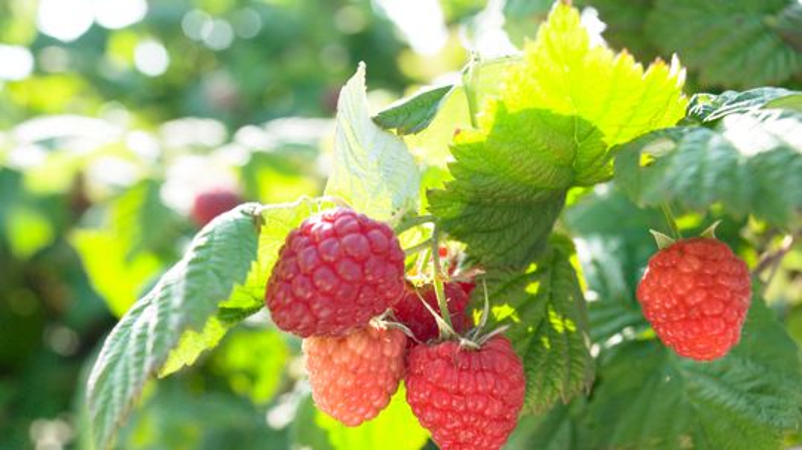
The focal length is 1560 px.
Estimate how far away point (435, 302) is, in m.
0.257
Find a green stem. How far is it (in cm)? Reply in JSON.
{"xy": [440, 281], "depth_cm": 24.7}
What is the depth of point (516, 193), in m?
0.254
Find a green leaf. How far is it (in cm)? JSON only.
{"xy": [245, 290], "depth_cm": 24.9}
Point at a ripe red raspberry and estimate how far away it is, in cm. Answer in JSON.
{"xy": [334, 275], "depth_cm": 23.6}
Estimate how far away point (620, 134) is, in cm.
24.7
